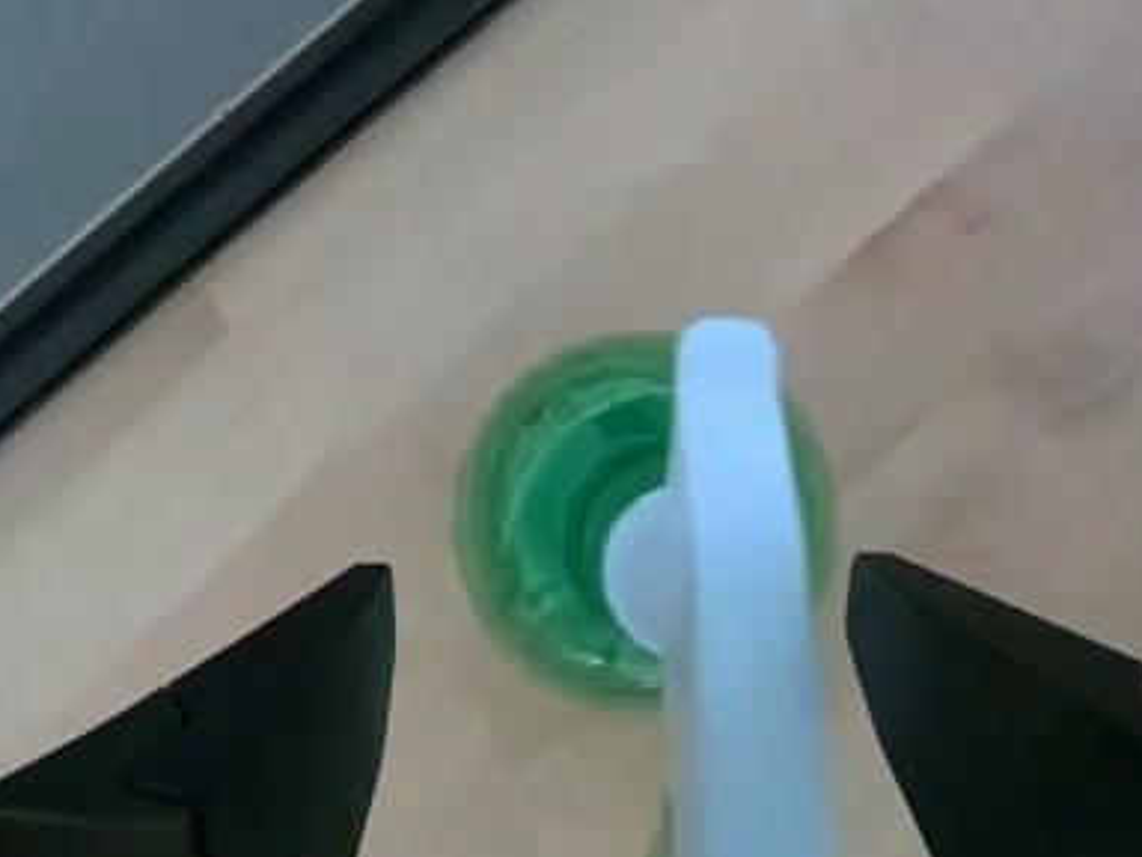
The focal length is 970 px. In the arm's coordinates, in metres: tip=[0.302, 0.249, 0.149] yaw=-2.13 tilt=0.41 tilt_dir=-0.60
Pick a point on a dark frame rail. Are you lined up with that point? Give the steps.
Dark frame rail: at (132, 266)
Where the gripper would land: (567, 542)
Gap right in the image: about -0.110 m
Gap up in the image: about 0.069 m
Image right, in the arm's axes = (cos(yaw), sin(yaw)) = (cos(-2.13), sin(-2.13)) = (-0.531, -0.848)
Image up, in the arm's axes = (-sin(yaw), cos(yaw)) = (0.848, -0.531)
Move = gap right * image right + gap up * image up = -0.110 * (-0.531, -0.848) + 0.069 * (0.848, -0.531) = (0.117, 0.057) m
New position = tip + move = (0.302, 0.249) + (0.117, 0.057) = (0.419, 0.306) m
Length of the move = sqrt(0.117^2 + 0.057^2) = 0.130 m
Lined up (within 0.02 m)? 0.130 >= 0.02, so no
